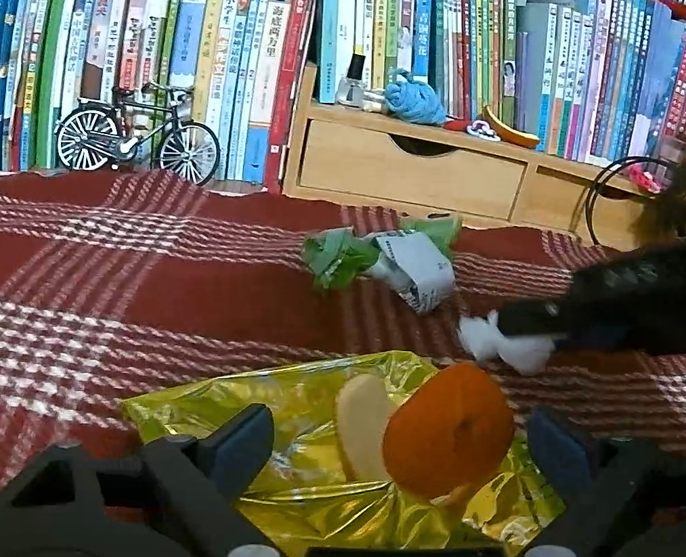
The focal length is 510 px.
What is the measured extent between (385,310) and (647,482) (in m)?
0.235

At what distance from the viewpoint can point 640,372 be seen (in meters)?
0.286

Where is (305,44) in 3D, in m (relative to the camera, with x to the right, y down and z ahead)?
(-0.040, -0.222, 0.444)

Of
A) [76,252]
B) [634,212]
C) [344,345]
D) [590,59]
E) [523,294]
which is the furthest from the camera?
[634,212]

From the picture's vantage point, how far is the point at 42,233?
12.06 inches

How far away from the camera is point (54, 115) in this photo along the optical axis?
1.444 ft

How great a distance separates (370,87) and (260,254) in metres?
0.256

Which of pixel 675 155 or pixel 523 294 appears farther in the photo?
pixel 675 155

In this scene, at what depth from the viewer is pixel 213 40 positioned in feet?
1.511

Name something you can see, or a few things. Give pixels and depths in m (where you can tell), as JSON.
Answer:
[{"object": "green-and-white wrapper crumple", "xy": [402, 262], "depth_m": 0.290}, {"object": "yellow plastic bag", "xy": [341, 506]}, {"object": "toy bicycle", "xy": [138, 141], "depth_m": 0.462}, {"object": "white wad", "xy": [500, 344]}, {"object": "red plaid cloth", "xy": [70, 296], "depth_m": 0.249}, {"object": "orange peel", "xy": [449, 438]}]

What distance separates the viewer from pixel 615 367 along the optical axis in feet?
0.939

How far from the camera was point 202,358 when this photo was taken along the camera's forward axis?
0.230 m

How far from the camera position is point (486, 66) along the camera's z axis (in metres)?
0.516

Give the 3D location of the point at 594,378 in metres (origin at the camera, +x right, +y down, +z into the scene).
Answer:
(0.150, 0.060, 0.272)

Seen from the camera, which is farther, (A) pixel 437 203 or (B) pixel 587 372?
(A) pixel 437 203

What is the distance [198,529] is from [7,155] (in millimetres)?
523

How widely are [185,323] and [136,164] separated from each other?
0.275 metres

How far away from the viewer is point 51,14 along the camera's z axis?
0.398m
